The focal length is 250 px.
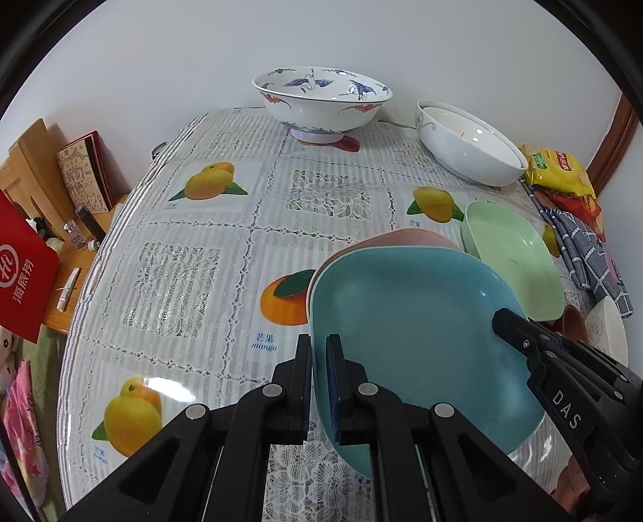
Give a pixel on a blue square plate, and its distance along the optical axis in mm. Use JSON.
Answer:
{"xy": [410, 321], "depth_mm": 154}

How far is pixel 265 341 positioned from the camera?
160mm

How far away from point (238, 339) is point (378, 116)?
1.382ft

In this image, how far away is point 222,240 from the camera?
197 millimetres

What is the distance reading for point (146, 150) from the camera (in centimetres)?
39.6

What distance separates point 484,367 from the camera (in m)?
0.129

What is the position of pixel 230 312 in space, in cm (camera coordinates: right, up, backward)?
(-6.2, -2.4, -16.7)

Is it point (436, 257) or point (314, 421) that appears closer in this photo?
point (314, 421)

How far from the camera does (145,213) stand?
207 millimetres

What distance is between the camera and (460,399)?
0.400ft

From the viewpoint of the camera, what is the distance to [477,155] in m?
0.225

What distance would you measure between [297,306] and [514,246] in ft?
0.889

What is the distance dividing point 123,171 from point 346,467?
69.7 centimetres

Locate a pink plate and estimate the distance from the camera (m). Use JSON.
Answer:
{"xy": [402, 237], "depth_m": 0.182}

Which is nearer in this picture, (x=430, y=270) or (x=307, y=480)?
(x=307, y=480)

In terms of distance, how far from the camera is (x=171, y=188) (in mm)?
227

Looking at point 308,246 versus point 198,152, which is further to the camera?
point 198,152

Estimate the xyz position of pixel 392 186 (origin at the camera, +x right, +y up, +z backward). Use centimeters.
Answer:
(8.2, 10.1, -24.8)

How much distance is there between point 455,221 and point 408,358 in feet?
0.570
